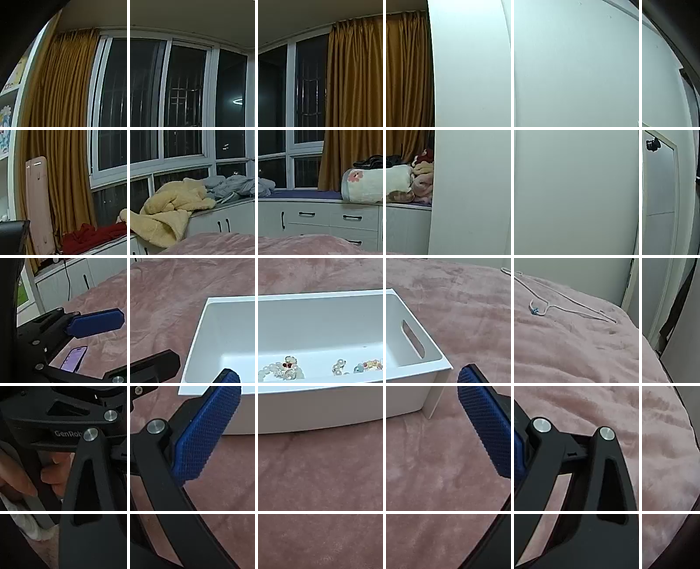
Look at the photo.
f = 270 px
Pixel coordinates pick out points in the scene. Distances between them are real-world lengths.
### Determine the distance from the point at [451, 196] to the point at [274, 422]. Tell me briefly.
It's about 46.3 inches.

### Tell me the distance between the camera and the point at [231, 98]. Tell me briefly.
The point at [231, 98] sits about 81.2 inches away.

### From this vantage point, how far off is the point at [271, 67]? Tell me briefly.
82.4 inches or so.

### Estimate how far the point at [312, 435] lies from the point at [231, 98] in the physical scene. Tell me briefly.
120.5 inches

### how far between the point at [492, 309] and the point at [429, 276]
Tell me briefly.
approx 8.5 inches

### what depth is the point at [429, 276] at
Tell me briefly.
Approximately 27.3 inches.

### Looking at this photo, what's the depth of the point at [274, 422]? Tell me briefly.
That's 10.5 inches.

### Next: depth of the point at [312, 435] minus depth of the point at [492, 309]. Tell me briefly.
-8.8 inches, approximately.

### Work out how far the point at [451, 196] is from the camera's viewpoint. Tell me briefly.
That's 44.3 inches.

